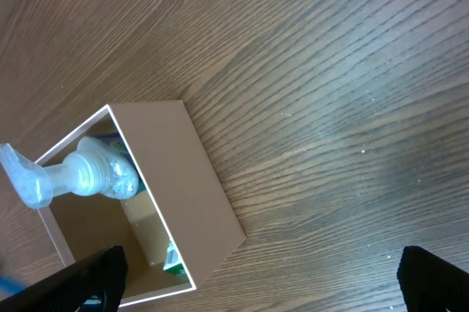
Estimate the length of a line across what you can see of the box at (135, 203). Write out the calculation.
Actual span ≈ 21.4 cm
Edges: (54, 242), (211, 168)
Apparent span = √((211 − 54)² + (242 − 168)²) = 174 px
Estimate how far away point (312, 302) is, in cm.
33.0
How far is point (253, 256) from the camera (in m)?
0.35
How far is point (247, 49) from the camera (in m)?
0.30
